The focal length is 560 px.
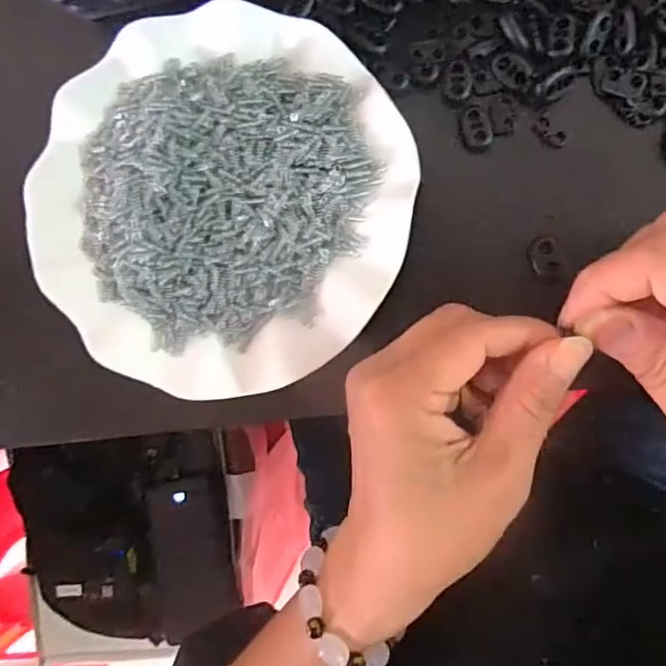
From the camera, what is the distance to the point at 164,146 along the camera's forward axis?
0.253 m

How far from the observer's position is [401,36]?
10.15 inches

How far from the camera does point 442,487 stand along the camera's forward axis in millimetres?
206

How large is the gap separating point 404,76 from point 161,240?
0.464 ft

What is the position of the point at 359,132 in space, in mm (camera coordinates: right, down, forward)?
(12, -94, 253)

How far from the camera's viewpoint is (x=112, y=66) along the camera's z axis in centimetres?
27.3

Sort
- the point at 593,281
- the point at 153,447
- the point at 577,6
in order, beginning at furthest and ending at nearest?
the point at 153,447 → the point at 577,6 → the point at 593,281

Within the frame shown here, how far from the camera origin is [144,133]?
254 millimetres

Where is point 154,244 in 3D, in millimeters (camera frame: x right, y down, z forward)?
(-84, -43, 265)

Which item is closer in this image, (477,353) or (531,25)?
(477,353)

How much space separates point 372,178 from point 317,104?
42 millimetres

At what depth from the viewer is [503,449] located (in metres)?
0.206

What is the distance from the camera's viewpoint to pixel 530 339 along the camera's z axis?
8.30 inches

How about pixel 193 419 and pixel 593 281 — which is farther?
pixel 193 419

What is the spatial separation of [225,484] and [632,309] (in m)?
0.512

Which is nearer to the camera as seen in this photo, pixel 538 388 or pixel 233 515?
pixel 538 388

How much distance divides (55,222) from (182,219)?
0.227ft

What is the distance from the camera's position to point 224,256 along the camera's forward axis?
0.879ft

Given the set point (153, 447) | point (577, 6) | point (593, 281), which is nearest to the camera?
point (593, 281)

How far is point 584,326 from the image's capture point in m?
0.199

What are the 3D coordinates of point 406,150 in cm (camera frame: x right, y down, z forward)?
(3.3, -8.4, 24.7)

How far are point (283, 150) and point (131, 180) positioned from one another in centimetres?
7.2

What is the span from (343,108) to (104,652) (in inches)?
28.71
